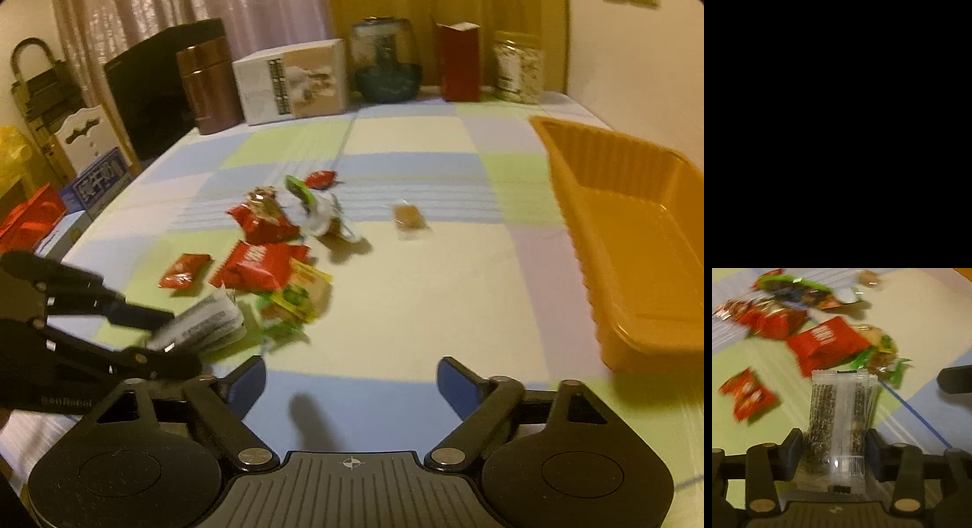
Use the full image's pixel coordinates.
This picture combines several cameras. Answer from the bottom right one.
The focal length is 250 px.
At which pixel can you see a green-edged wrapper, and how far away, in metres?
(795, 289), 0.232 metres

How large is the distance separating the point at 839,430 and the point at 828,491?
37mm

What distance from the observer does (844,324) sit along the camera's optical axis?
0.206 metres

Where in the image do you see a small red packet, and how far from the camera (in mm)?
(747, 395), 172 mm

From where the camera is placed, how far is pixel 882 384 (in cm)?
19.7

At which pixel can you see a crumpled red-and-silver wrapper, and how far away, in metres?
[762,318], 0.209 metres

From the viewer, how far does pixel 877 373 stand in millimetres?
196

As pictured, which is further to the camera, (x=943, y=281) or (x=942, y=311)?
(x=943, y=281)

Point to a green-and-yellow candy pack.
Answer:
[880,353]

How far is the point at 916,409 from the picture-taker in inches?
7.26

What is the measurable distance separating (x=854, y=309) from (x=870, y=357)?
0.079 metres

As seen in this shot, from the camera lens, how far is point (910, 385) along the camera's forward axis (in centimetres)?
19.6

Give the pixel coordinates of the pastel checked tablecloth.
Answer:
(924, 320)

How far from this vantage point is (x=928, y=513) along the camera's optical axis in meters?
0.061

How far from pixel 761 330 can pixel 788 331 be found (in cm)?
2.6

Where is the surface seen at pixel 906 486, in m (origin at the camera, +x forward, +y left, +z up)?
(0.073, -0.020, -0.028)

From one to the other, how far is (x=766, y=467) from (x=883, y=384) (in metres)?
0.133

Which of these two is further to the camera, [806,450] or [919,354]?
[919,354]

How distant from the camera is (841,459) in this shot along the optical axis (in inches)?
5.56

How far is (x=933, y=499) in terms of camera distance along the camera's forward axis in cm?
14.5

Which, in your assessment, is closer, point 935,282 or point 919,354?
point 919,354

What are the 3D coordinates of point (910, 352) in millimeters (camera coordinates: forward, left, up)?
(214, -62, 39)

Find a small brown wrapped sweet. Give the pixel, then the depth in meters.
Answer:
(868, 278), 0.263 meters
